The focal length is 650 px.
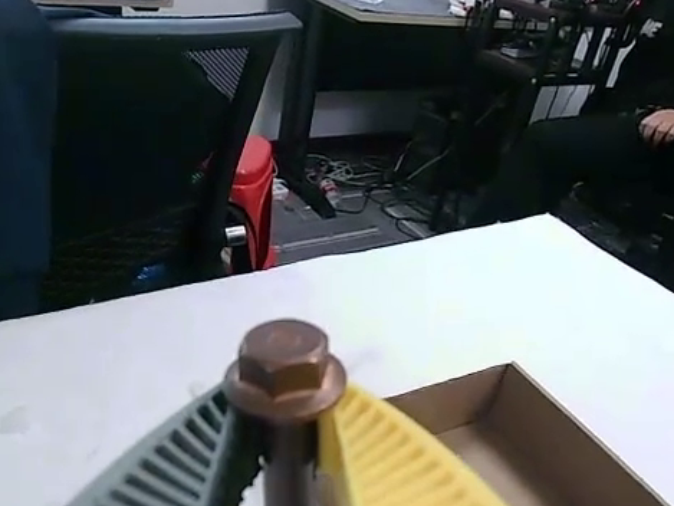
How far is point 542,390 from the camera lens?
0.41 m

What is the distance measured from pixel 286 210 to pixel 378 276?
1778 millimetres

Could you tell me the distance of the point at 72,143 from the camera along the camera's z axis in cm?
61.1

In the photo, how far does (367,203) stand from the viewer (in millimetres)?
2479

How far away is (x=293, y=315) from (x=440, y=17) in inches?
74.25

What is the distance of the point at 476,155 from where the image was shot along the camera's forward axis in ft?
8.16

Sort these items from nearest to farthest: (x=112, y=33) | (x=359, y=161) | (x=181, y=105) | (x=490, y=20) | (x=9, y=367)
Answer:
(x=9, y=367) → (x=112, y=33) → (x=181, y=105) → (x=490, y=20) → (x=359, y=161)

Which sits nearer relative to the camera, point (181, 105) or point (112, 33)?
point (112, 33)

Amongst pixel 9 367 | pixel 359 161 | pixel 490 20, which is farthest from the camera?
pixel 359 161

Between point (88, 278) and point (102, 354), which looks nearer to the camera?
point (102, 354)

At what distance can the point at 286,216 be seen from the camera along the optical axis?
2.31 meters

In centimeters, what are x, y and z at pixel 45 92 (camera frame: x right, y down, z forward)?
(-23.3, -12.8, 51.4)

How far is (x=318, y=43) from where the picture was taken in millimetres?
2450

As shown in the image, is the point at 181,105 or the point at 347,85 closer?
the point at 181,105

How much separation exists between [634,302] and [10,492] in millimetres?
538

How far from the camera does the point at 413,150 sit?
8.875 feet

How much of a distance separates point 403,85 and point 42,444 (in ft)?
8.30

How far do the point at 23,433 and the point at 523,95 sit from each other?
2.04m

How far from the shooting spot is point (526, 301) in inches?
23.47

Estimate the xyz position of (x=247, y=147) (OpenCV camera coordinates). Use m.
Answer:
(-0.229, -0.272, 1.661)

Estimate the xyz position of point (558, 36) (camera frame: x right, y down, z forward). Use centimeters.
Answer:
(72.4, -70.8, 215.0)

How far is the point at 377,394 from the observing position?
458 millimetres
